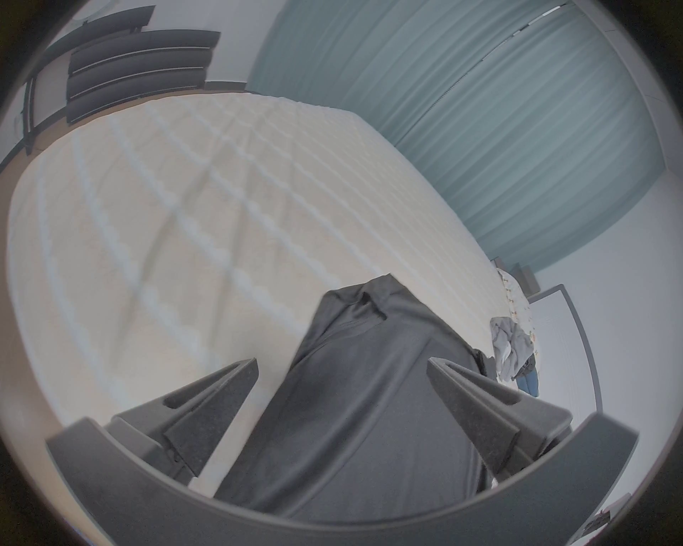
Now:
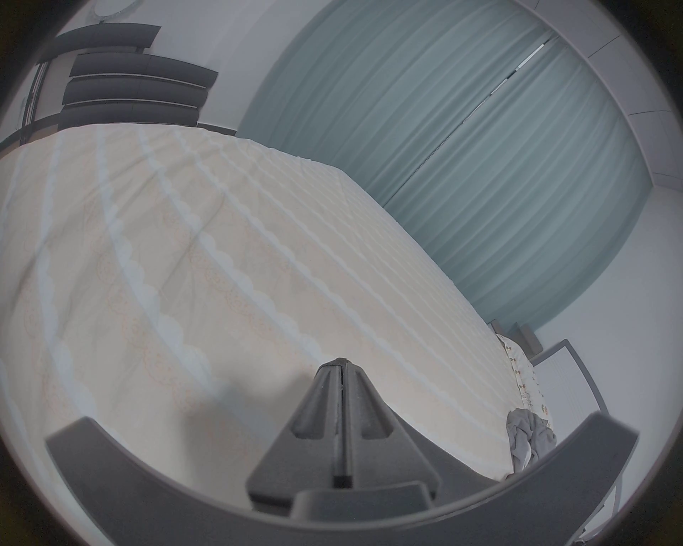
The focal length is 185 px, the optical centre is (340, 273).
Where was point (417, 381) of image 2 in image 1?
[413, 249]
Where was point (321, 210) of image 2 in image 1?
[348, 149]
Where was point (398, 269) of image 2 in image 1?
[404, 192]
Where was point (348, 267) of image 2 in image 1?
[370, 184]
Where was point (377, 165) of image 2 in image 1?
[388, 107]
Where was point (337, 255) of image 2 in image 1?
[362, 178]
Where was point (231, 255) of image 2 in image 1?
[312, 172]
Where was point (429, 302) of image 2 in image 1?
[428, 218]
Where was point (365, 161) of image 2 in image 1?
[377, 103]
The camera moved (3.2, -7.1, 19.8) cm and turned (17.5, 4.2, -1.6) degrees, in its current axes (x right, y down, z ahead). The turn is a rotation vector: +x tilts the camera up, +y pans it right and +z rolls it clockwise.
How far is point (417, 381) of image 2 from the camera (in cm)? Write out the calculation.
Same point in image 1: (413, 249)
Lens distortion: too large to triangulate
Depth by eye: about 21.9 cm
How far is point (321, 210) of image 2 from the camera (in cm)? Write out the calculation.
Same point in image 1: (348, 149)
Lens distortion: too large to triangulate
Depth by eye: about 38.3 cm
